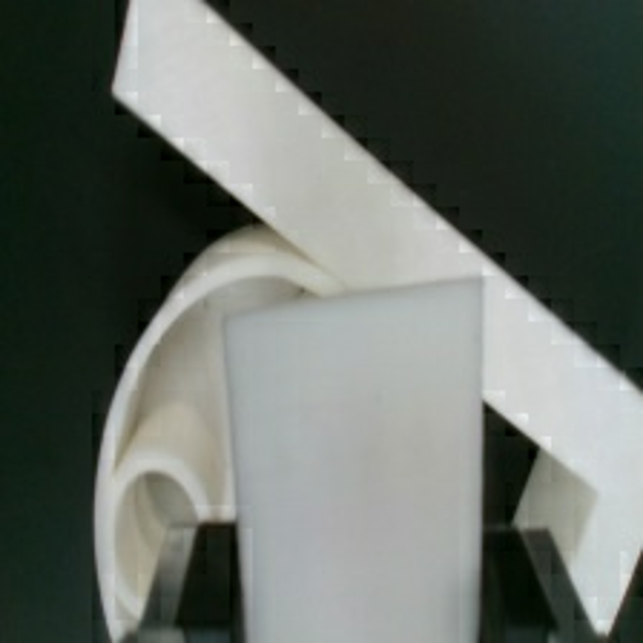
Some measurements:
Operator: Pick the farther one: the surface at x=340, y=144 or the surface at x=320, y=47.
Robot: The surface at x=320, y=47
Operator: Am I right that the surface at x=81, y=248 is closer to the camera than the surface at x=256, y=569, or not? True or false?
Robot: False
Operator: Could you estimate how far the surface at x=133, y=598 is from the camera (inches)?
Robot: Approximately 5.7 inches
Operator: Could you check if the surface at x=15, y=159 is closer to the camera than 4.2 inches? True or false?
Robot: False
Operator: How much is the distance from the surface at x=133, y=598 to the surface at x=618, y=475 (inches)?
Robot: Approximately 5.9 inches
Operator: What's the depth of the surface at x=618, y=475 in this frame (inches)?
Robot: Approximately 5.4 inches
